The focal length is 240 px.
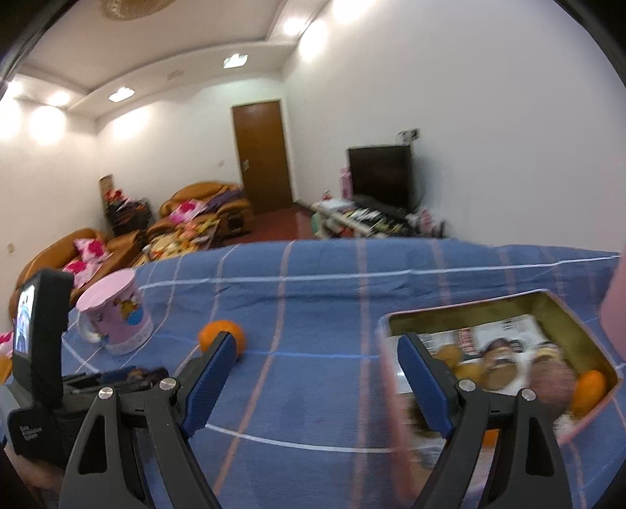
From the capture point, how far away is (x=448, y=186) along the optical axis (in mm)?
1211

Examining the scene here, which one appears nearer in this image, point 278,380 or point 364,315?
point 278,380

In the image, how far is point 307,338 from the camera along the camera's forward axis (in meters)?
0.236

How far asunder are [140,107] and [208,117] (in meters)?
1.408

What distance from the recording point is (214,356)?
0.285 ft

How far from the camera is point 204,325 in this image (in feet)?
0.874

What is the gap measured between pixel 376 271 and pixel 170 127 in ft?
14.764

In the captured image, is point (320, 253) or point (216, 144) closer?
point (320, 253)

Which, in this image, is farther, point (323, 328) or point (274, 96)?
point (274, 96)

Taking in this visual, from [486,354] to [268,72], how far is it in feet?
16.096

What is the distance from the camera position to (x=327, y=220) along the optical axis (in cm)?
223.9

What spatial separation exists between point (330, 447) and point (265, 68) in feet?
16.073

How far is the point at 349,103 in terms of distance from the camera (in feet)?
6.196

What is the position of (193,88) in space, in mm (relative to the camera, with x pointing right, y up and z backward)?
(-2133, 3173, -2900)

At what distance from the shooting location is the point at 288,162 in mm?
4082

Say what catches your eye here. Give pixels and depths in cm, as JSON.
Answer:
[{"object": "pink box", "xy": [395, 415], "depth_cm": 11.7}]

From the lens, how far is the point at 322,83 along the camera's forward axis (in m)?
2.205

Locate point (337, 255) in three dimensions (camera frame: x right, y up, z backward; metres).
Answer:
(0.025, 0.017, -0.277)
